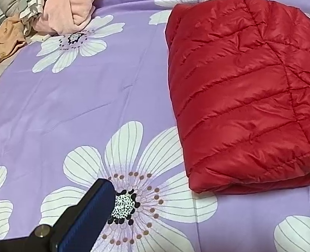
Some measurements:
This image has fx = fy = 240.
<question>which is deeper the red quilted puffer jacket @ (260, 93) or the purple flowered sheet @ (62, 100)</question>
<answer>The purple flowered sheet lies farther out.</answer>
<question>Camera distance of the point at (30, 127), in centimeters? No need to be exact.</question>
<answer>The point at (30, 127) sits about 39 centimeters away.</answer>
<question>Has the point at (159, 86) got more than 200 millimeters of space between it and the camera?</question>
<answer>yes</answer>
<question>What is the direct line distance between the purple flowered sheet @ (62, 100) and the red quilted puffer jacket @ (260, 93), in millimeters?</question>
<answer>roughly 348 millimeters</answer>
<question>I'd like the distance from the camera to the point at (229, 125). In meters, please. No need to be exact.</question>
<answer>Looks like 0.21 meters.</answer>
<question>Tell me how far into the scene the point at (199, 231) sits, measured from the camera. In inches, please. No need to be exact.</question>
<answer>Maybe 9 inches.</answer>
